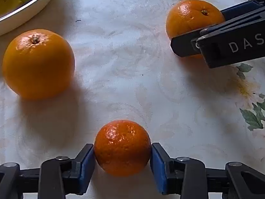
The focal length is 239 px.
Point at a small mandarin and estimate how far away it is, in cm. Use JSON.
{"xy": [122, 147], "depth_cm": 12.8}
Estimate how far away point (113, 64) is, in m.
0.207
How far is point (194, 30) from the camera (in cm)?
17.2
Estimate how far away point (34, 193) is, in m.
0.143
